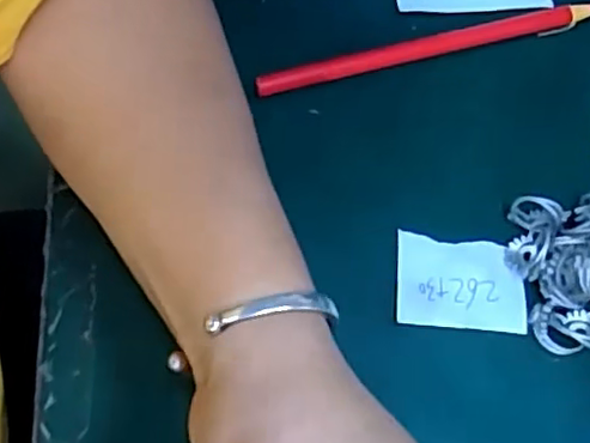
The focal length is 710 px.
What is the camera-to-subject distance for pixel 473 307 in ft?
0.95

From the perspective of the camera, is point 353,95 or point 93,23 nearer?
point 93,23

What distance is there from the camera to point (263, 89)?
1.028 ft

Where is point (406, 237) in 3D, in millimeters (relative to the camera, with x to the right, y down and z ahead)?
(46, 7, 299)

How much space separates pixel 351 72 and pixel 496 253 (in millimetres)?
102

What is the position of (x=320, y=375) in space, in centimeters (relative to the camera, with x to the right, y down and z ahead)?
(0.7, 4.3, 19.9)

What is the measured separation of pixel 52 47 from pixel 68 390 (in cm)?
12.7

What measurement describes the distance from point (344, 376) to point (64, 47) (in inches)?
5.63

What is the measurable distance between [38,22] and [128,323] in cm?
11.6

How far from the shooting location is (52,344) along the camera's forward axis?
274mm

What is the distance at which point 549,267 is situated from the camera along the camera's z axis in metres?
0.29

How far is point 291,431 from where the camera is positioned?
0.608 ft

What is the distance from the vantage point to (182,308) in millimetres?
224

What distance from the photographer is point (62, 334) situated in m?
0.28

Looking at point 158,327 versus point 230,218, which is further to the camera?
point 158,327

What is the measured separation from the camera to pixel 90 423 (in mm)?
264

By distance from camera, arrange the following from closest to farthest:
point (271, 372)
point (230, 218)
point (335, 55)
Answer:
point (271, 372) < point (230, 218) < point (335, 55)

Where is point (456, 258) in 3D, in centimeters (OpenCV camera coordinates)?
(6.6, 1.5, 29.6)

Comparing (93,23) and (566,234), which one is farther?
(566,234)

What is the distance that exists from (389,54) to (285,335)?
164mm

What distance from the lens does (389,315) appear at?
11.15 inches

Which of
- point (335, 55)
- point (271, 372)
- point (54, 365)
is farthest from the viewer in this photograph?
point (335, 55)

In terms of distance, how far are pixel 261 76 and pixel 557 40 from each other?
14.0cm
